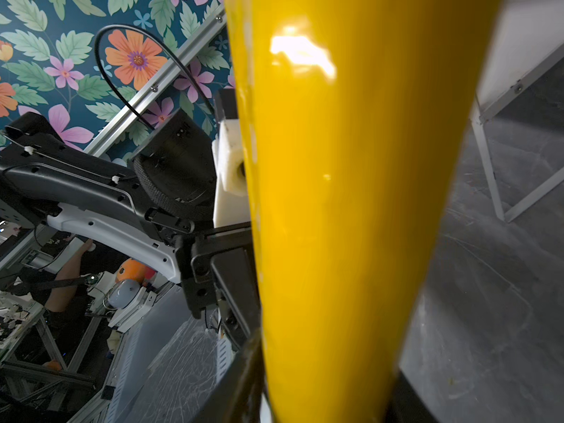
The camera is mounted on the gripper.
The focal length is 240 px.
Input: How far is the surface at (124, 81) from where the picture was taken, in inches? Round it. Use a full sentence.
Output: The surface at (124, 81) lies at roughly 23 in from the camera.
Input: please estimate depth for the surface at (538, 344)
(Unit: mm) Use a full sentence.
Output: Measured from the camera, the surface at (538, 344) is 194 mm away.
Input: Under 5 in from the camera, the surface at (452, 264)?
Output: No.
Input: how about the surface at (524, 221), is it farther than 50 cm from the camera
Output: No.
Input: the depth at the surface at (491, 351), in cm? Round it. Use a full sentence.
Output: The camera sees the surface at (491, 351) at a depth of 22 cm.
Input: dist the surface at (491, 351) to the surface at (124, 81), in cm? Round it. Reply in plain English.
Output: Straight-line distance, the surface at (491, 351) to the surface at (124, 81): 80 cm.
